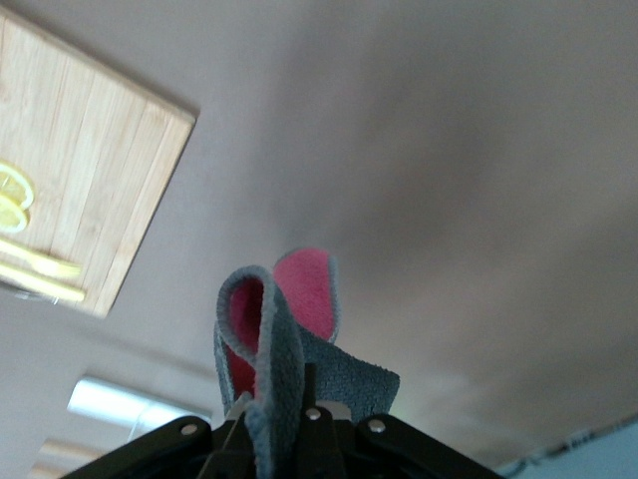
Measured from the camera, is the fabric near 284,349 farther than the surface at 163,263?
No.

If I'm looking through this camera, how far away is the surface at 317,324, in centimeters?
24.2 cm from the camera.

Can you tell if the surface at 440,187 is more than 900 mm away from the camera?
No.

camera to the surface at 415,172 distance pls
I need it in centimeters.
That's 38.8 cm.

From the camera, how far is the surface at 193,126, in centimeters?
Depth: 36.2 cm.

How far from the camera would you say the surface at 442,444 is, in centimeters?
Somewhere near 10.1 cm.

